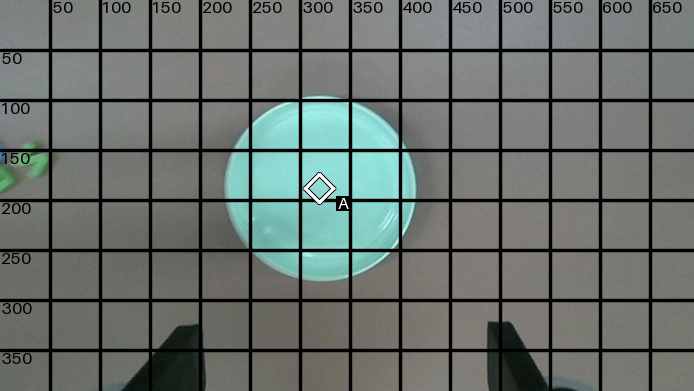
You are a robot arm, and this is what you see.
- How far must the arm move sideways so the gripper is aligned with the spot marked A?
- left 49mm
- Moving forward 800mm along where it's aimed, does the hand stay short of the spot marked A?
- no
